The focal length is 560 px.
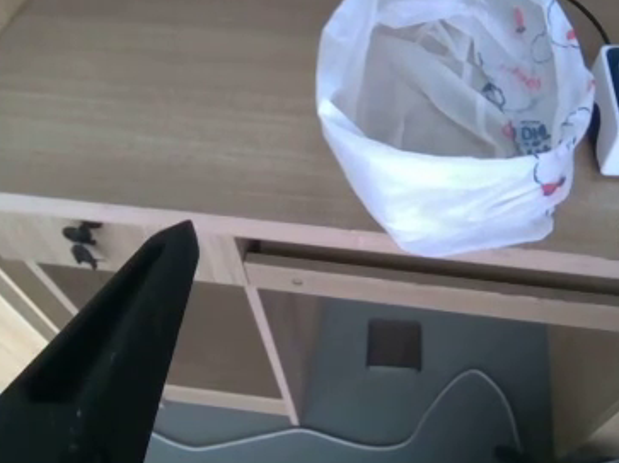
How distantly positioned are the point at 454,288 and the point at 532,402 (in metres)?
0.658

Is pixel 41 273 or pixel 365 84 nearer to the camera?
pixel 365 84

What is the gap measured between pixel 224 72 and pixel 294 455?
0.735 m

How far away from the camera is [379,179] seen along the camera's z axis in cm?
40.2

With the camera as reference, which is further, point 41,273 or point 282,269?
point 41,273

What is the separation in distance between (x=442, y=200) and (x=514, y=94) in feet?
0.756

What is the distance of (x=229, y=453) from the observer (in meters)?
1.066

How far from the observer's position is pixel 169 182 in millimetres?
527

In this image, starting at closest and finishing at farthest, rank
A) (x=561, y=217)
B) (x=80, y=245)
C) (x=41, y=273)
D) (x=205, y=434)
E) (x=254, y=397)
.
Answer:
(x=561, y=217)
(x=80, y=245)
(x=41, y=273)
(x=254, y=397)
(x=205, y=434)

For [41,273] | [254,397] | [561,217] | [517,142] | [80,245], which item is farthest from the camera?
[254,397]

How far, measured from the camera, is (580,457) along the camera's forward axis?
946 mm

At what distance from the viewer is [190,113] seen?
22.95 inches

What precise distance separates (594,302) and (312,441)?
68.1 cm

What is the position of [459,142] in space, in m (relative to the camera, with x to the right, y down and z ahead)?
(0.142, -0.084, 0.535)

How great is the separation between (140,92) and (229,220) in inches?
7.81

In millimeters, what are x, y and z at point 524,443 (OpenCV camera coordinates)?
(405, 403, 1026)

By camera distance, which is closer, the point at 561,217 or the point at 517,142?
the point at 561,217

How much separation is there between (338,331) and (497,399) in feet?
1.151

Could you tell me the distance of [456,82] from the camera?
1.879 ft

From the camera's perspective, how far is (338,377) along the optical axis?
113.8 cm

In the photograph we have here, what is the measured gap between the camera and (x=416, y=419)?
107.2 centimetres

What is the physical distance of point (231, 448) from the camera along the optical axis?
3.518 ft

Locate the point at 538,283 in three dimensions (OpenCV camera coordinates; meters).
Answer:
(0.233, 0.054, 0.562)
